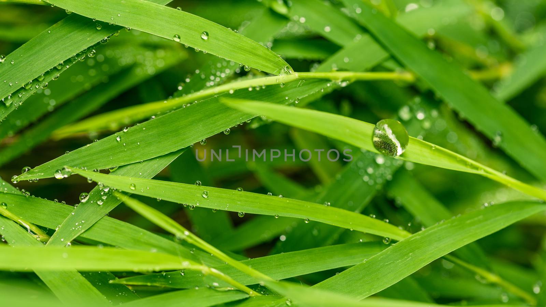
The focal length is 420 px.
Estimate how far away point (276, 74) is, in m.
0.055
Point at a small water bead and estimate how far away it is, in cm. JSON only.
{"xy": [390, 137], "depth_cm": 5.3}
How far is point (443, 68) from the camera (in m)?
0.072
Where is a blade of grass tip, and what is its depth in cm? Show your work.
Pixel: (246, 204)
Opposite edges: (74, 171), (407, 234)
Size in pixels = √((407 − 74)² + (234 − 171)²) = 339 px
Actual size ≈ 4.4 cm
Depth = focal length × actual size / size in pixels = 420 × 4.4 / 339 = 5.5 cm
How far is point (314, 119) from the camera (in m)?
0.046
